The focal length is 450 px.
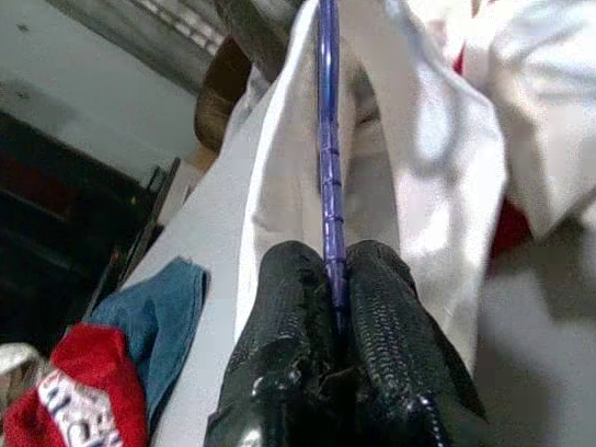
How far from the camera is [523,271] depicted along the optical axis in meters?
0.186

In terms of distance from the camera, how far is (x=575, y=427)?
143 mm

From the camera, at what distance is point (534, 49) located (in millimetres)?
137

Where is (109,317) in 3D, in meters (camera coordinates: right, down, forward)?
(-0.278, 0.138, 0.645)

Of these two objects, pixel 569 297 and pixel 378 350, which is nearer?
pixel 378 350

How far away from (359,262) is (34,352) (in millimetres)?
771

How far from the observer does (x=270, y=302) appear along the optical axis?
72 mm

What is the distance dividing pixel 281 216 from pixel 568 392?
11.7 cm

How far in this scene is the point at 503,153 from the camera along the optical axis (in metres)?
0.155

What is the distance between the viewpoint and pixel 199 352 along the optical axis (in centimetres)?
47.1

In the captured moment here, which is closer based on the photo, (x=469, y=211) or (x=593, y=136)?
(x=593, y=136)

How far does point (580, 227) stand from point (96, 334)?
1.912 feet

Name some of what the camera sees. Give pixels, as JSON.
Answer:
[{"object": "thin purple hanger", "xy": [328, 129]}]

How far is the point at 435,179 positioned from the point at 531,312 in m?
0.069

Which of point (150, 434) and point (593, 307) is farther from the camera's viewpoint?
point (150, 434)

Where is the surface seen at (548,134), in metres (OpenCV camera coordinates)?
(0.080, -0.029, 0.139)

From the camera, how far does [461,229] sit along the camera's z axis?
0.517ft

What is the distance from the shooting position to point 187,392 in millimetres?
444
